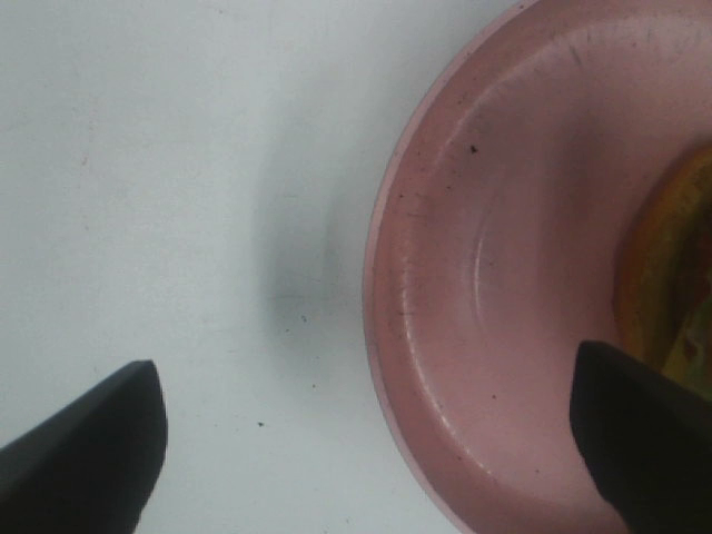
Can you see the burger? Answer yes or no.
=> Yes
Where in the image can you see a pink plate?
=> <501, 278>
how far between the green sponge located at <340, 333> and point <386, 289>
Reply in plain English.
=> I don't see the green sponge anywhere in the frame.
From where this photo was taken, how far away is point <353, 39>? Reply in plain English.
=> Around 19.1cm.
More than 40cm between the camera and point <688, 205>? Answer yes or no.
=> No
